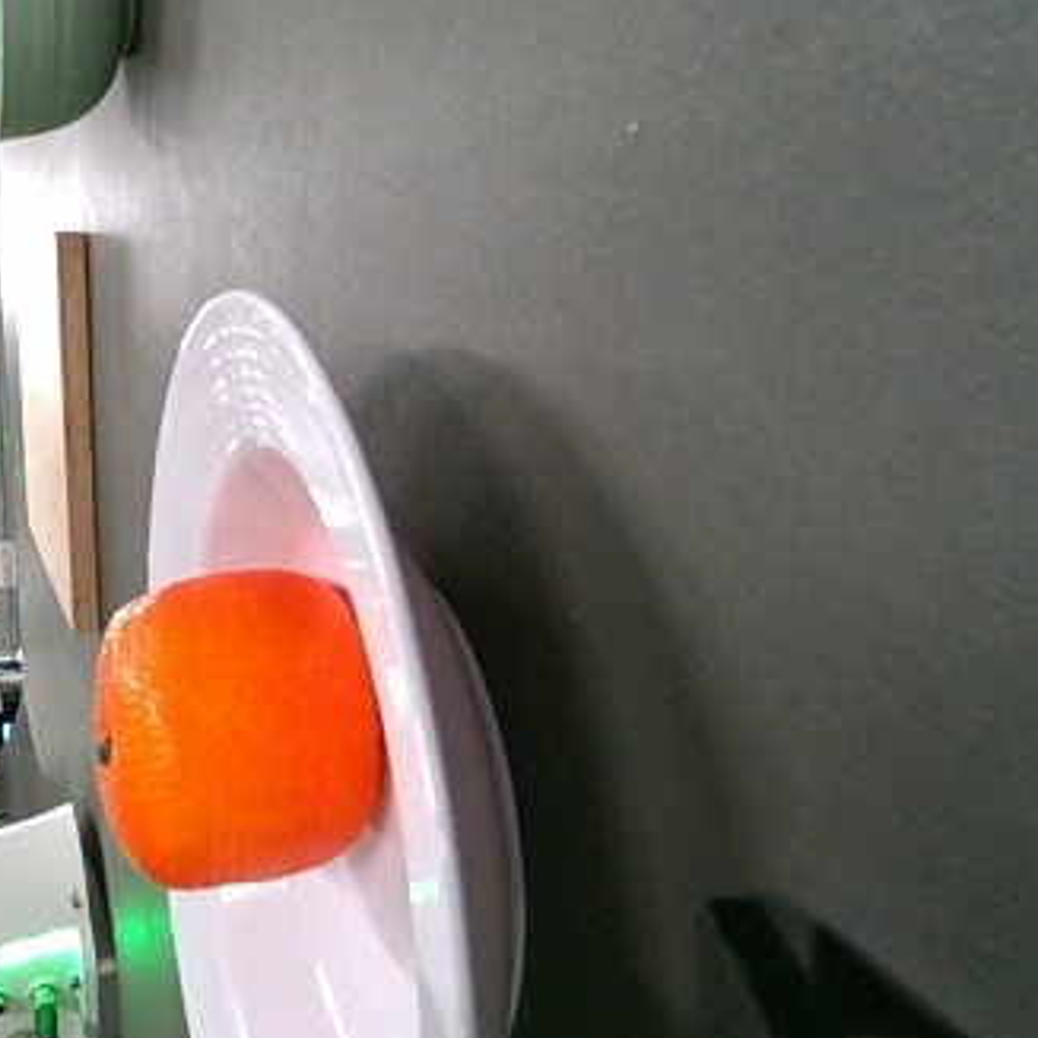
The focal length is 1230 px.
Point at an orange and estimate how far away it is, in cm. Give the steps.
Position in the image: (239, 738)
Endpoints: (213, 574), (258, 876)
Apparent size = sqrt((258 - 213)^2 + (876 - 574)^2) = 305 px
Real size ≈ 6.3 cm
Distance from the camera = focal length * real size / apparent size = 1230 * 6.3 / 305 = 25.4 cm
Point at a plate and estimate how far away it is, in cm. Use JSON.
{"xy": [353, 985], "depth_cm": 27.3}
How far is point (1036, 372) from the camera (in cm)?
11.1
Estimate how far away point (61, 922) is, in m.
0.81
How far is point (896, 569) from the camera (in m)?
0.13
